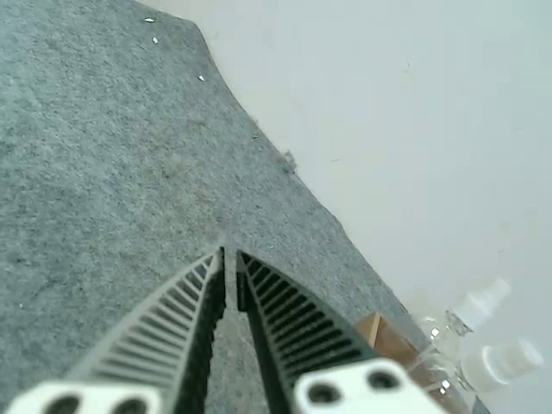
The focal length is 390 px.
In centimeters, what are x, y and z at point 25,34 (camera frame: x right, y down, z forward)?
(-19.5, -13.8, 30.4)

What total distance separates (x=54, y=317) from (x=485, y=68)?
42.7 centimetres

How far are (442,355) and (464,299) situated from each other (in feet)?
0.135

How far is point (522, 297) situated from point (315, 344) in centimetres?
41.8

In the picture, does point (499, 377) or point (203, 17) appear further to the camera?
point (203, 17)

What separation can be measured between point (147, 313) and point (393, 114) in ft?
1.365

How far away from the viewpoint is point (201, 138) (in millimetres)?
374

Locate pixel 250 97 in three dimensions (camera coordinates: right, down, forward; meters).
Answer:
(-0.034, -0.161, 0.554)

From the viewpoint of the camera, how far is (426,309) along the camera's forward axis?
0.481 meters

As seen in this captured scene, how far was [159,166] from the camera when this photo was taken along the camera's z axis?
0.303 m

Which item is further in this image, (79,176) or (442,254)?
(442,254)

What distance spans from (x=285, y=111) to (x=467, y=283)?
309 mm

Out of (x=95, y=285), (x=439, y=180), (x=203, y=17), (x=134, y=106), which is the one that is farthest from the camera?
(x=203, y=17)

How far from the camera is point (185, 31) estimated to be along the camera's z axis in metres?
0.510

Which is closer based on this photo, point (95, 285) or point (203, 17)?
point (95, 285)

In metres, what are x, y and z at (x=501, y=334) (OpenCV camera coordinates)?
(0.254, 0.138, 0.437)

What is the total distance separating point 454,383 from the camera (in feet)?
0.751

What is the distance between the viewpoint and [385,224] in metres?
0.487

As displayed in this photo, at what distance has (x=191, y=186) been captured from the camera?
1.027ft

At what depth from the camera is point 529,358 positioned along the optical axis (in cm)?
20.1

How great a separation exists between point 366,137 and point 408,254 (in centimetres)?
15.2

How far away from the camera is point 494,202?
1.351 ft

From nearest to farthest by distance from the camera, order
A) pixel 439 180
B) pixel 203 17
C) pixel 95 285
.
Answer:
1. pixel 95 285
2. pixel 439 180
3. pixel 203 17
